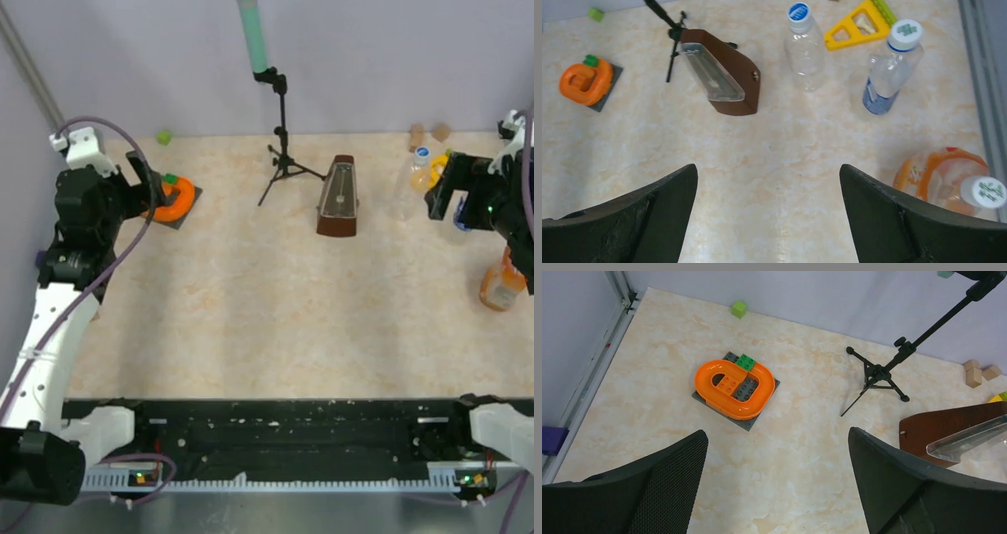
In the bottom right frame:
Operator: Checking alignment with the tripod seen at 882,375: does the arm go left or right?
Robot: Right.
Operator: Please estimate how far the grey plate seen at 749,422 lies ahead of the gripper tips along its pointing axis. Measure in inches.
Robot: About 7.1 in.
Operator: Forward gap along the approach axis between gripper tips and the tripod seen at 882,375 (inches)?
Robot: About 11.1 in.
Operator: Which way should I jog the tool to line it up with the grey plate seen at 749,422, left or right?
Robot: Left.
